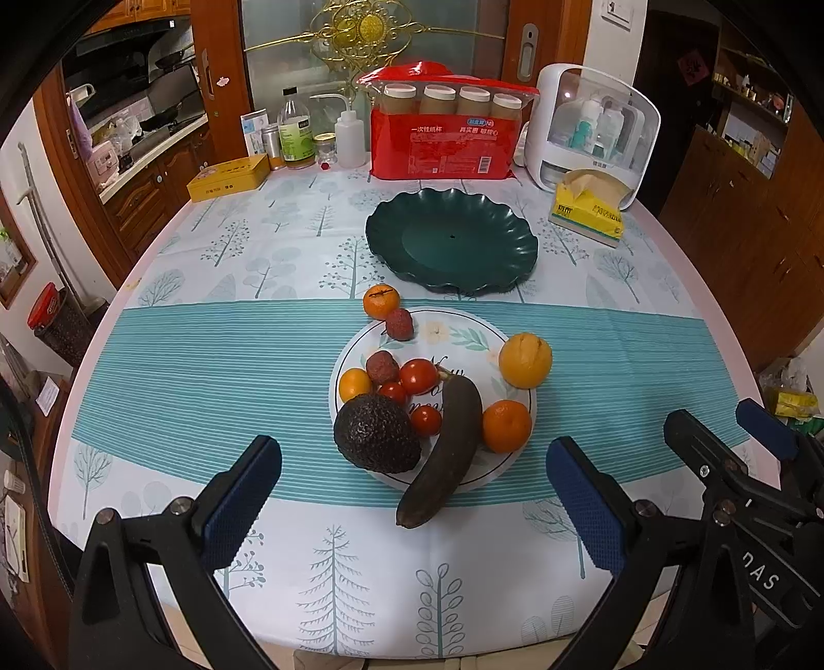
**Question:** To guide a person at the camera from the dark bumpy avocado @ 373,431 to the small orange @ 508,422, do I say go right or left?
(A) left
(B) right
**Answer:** B

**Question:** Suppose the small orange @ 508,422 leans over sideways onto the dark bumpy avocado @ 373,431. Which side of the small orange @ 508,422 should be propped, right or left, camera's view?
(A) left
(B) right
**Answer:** A

